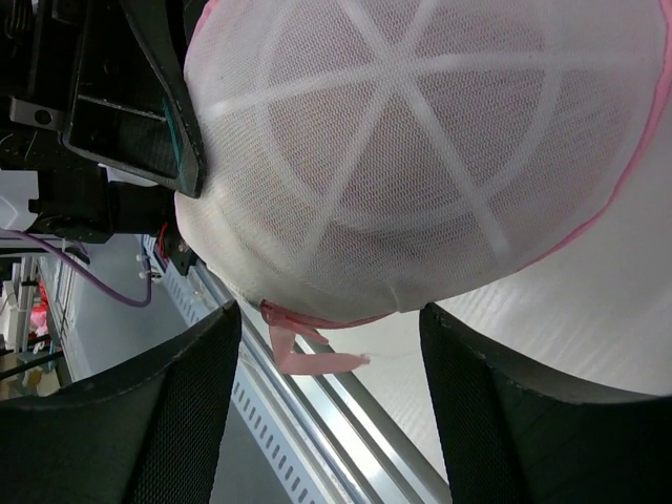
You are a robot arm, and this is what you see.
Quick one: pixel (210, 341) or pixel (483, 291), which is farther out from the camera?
pixel (483, 291)

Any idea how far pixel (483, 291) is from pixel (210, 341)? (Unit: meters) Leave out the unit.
0.170

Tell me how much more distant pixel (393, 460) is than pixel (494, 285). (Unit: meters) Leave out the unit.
0.049

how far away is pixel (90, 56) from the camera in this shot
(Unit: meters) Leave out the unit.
0.165

